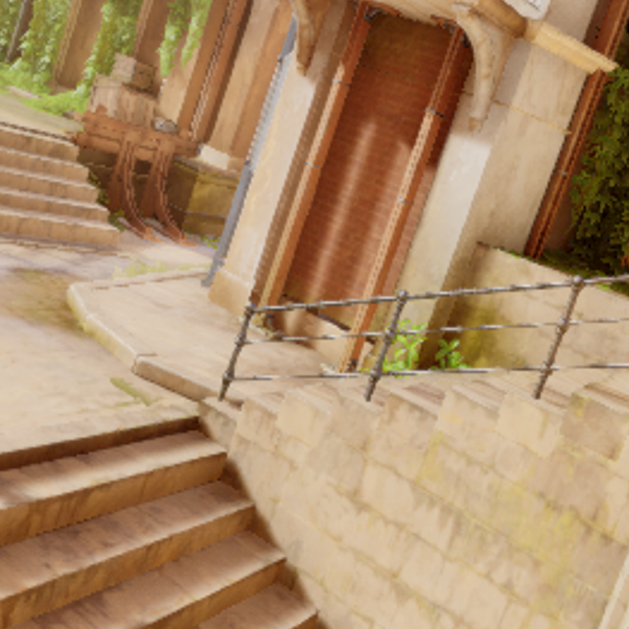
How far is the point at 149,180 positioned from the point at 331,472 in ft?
32.0

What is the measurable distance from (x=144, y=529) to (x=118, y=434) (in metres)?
0.87

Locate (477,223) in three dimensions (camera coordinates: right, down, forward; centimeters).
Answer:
(185, -103, 836)

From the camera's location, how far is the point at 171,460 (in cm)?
693

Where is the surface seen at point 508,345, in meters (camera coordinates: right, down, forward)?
(2.16, 0.33, 8.26)

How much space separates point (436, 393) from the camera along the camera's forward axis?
669cm

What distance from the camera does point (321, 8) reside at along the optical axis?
377 inches

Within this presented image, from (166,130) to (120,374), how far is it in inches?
365

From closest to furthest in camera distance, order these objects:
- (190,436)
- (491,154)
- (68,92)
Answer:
(190,436), (491,154), (68,92)

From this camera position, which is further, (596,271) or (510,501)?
(596,271)

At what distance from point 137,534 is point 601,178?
250 inches

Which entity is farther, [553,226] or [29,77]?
[29,77]

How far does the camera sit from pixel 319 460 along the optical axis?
6828mm

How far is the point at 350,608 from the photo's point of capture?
21.9 ft

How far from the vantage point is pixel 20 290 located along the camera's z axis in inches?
373

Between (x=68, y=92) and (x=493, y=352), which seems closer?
(x=493, y=352)

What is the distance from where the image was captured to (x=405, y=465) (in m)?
6.33

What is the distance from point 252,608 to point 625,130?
6563 mm

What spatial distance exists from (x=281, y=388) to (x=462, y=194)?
9.47 ft

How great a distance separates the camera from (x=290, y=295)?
34.4 feet

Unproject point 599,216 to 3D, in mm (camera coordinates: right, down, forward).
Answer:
(3526, -1214, 8937)

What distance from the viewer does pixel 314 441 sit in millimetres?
6842

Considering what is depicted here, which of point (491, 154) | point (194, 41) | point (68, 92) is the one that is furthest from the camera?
point (68, 92)
